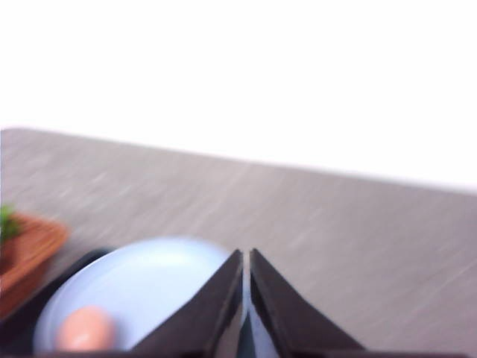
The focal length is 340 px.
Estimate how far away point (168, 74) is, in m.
0.723
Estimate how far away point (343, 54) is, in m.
0.618
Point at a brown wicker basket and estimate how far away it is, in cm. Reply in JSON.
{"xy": [42, 236], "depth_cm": 40.6}
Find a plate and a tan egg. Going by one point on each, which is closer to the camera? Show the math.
Plate: pixel (143, 281), depth ≈ 40.0 cm
Tan egg: pixel (86, 330), depth ≈ 30.0 cm
Compare the depths: 30.0 < 40.0
Closer: tan egg
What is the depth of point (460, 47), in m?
0.565
